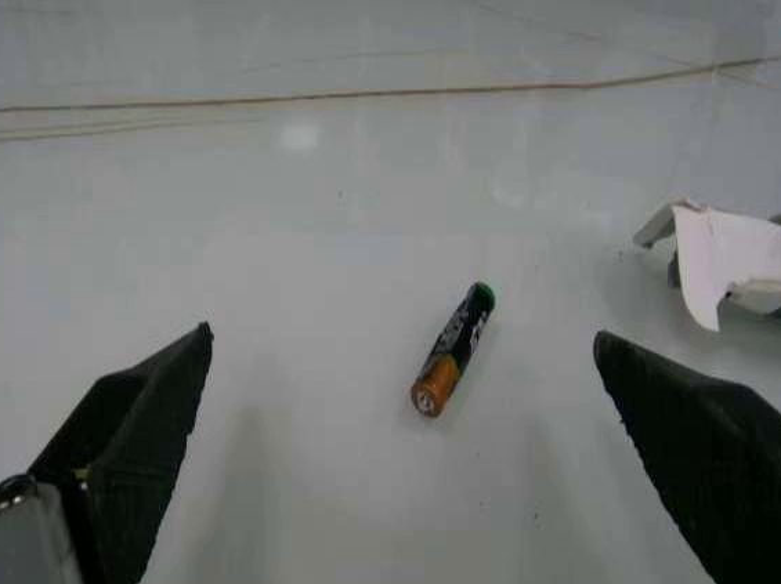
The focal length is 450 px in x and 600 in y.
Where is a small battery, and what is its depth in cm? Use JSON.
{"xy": [451, 352], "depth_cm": 12.4}
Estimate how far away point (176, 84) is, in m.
0.239
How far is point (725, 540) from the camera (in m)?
0.078
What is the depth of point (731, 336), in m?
0.132
